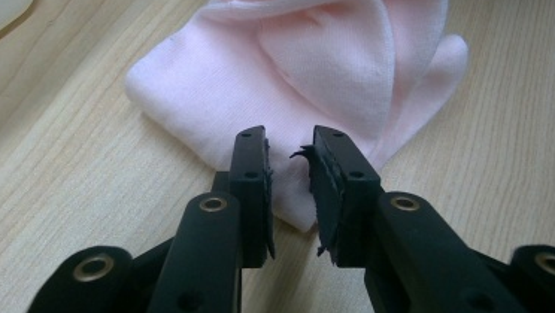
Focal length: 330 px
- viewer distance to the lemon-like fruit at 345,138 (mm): not in this picture
- point 549,82 camera range (mm): 148
- the pink cloth at 308,63 to point 324,146 dist (mm): 31
